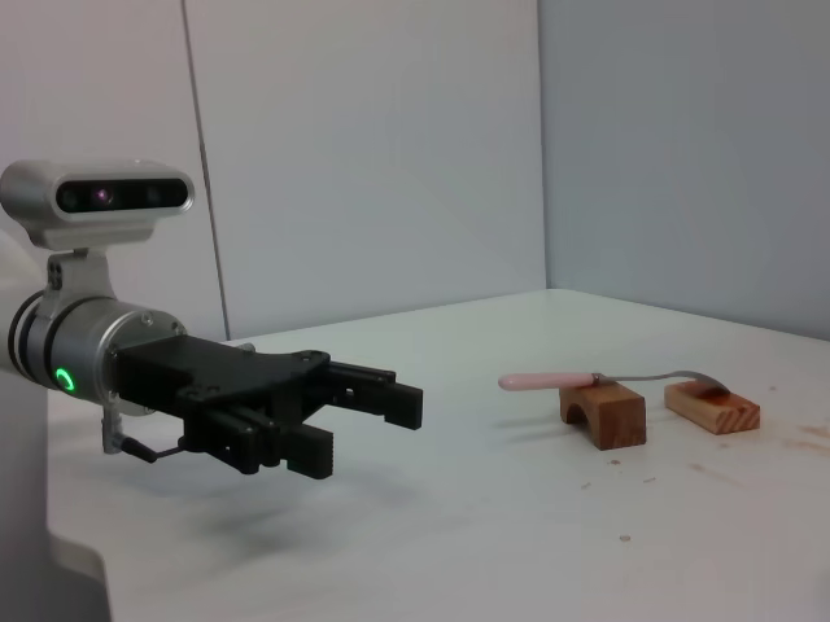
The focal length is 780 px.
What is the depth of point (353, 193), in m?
0.89
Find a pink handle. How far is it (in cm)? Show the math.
Location: (516, 381)
Opposite edges: (498, 382), (594, 382)
Apparent size = 594 - 498 = 96 px
True size ≈ 6.0 cm
Distance from the camera = focal length · true size / apparent size = 780 · 6.0 / 96 = 48.8 cm
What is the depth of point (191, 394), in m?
0.34
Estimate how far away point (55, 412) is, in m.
0.63
